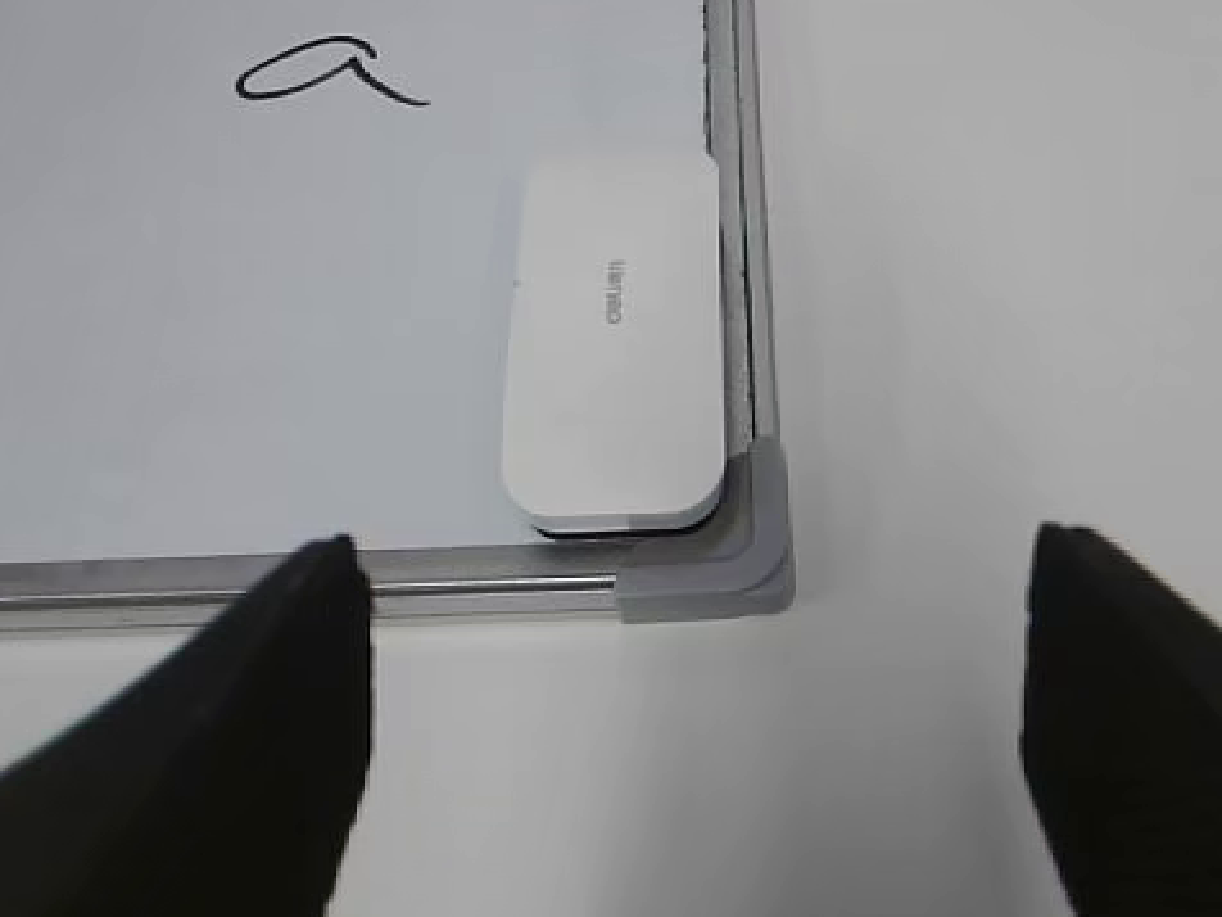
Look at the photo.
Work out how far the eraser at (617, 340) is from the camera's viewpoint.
approx. 353 millimetres
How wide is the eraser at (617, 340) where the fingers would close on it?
approx. 60 millimetres
